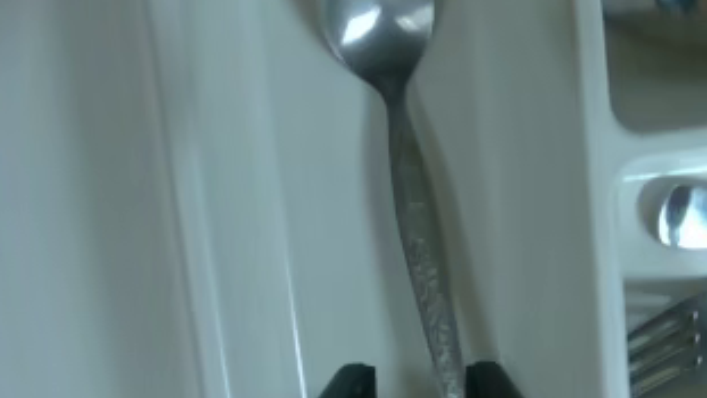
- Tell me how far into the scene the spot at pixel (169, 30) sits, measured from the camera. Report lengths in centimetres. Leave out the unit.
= 17.7
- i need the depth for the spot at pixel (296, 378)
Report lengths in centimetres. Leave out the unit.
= 20.3
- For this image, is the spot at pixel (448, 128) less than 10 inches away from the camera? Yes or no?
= yes
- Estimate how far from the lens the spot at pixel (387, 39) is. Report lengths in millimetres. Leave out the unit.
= 188
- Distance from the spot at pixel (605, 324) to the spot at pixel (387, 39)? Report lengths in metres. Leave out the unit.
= 0.087
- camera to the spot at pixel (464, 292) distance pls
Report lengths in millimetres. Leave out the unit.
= 203
